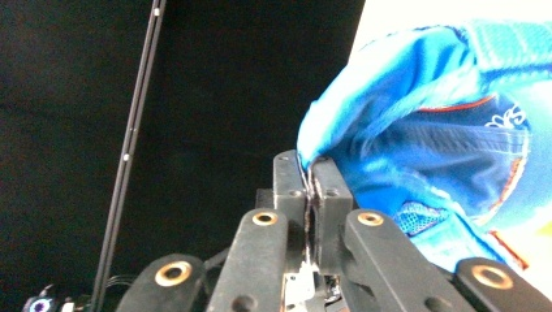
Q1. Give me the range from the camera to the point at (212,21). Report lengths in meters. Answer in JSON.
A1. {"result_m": 1.087}

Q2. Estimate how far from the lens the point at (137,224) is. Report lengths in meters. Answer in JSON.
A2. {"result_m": 1.172}

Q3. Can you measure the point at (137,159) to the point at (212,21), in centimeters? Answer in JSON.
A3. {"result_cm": 61.2}

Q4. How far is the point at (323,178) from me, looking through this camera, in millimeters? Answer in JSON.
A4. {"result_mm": 88}

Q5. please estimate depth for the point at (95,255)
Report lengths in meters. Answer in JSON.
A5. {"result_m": 1.140}

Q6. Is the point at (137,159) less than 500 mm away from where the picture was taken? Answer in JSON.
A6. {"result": false}

